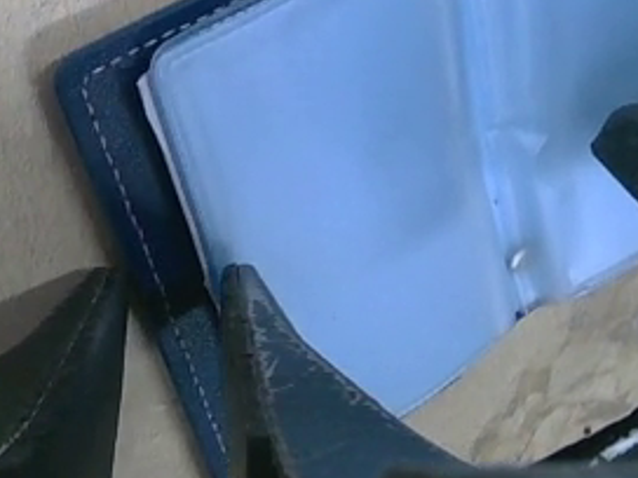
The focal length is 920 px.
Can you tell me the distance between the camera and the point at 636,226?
0.697ft

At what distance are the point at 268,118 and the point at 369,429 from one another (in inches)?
2.93

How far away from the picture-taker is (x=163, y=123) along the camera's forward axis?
0.138 m

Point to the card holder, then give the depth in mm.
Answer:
(397, 125), 165 mm

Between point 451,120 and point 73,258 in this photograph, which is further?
point 451,120

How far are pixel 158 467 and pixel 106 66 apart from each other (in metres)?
0.080

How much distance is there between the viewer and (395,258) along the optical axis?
0.177m

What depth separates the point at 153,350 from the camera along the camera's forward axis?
0.530 feet

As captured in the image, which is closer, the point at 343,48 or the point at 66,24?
the point at 66,24

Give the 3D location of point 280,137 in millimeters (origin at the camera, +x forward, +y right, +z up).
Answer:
(151, -7, 17)

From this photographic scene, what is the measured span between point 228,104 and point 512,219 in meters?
0.075

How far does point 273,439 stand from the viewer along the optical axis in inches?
3.18

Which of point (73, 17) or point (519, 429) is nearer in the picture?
point (73, 17)

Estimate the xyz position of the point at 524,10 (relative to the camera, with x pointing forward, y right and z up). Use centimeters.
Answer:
(17.1, 3.8, 4.3)

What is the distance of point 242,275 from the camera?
13.9cm

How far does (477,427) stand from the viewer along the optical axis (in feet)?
0.744

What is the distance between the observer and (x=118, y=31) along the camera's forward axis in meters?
0.133

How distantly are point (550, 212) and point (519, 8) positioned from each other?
0.046m
